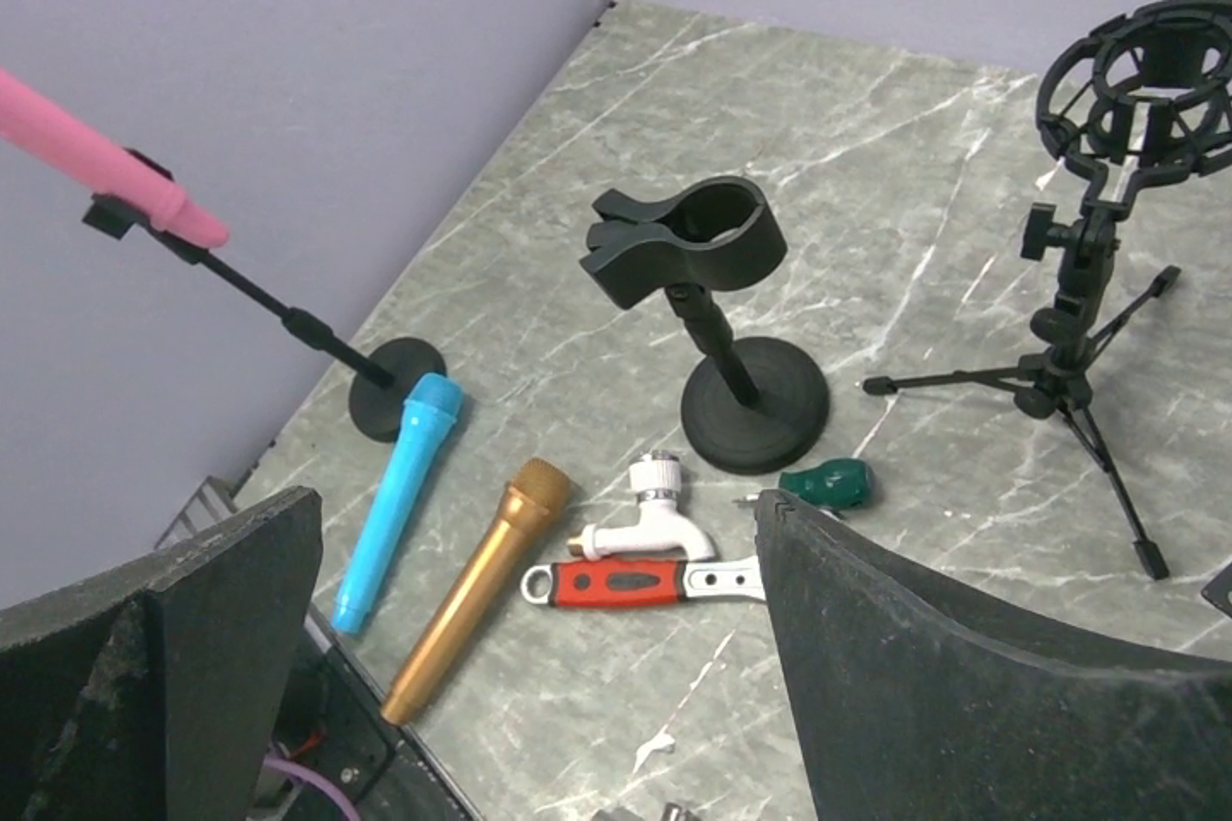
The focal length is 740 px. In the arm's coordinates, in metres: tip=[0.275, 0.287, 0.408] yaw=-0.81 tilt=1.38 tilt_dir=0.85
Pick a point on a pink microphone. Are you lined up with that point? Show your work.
Pink microphone: at (11, 122)
Going straight down, the gripper lands at: (839, 705)
Offset right in the image ≈ -0.342 m
Offset up in the image ≈ 0.284 m
Image right, in the arm's axes = (cos(yaw), sin(yaw)) = (cos(-0.81), sin(-0.81)) = (0.689, -0.724)
Image up, in the arm's axes = (-sin(yaw), cos(yaw)) = (0.724, 0.689)
Move = offset right × image right + offset up × image up = -0.342 × (0.689, -0.724) + 0.284 × (0.724, 0.689) = (-0.030, 0.443) m
Target = tip + move = (0.275, 0.287) + (-0.030, 0.443) = (0.245, 0.730) m
Distance to move = √((-0.030)² + 0.443²) = 0.444 m
Lined up (within 0.02 m)? 0.444 ≥ 0.02, so no
